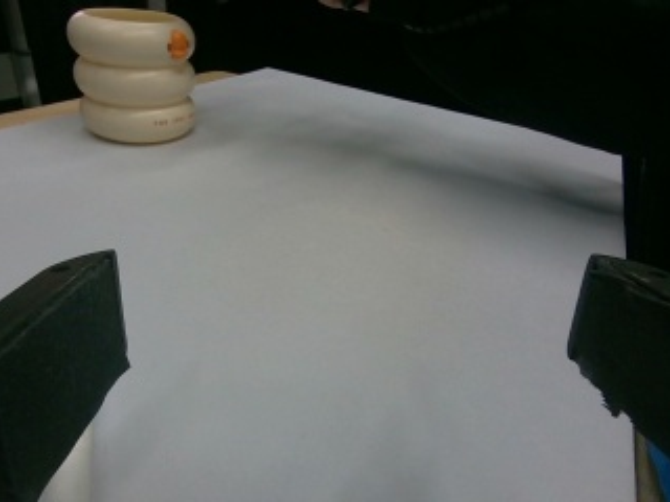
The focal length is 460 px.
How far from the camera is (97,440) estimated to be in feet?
0.535

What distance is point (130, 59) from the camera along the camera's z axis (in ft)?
1.158

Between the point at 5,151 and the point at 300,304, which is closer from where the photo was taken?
the point at 300,304

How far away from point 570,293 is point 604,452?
0.383 ft

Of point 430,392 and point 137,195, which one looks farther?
point 137,195

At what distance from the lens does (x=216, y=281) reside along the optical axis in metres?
0.252

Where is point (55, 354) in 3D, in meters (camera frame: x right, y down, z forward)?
(-0.043, 0.016, 0.066)

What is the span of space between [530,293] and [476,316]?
5.0 cm

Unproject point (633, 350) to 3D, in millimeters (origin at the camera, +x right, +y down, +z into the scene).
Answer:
(50, 17, 79)

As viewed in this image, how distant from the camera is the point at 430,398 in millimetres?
204

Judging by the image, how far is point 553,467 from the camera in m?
0.184

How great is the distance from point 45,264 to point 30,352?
21.8cm

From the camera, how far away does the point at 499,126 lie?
581 mm

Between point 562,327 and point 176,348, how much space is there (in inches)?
8.12

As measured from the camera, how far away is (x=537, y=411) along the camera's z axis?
207mm

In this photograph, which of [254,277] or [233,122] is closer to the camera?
[254,277]

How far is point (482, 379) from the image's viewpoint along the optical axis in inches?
8.60

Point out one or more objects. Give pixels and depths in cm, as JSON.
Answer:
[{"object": "cup", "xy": [132, 78], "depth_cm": 36.1}]
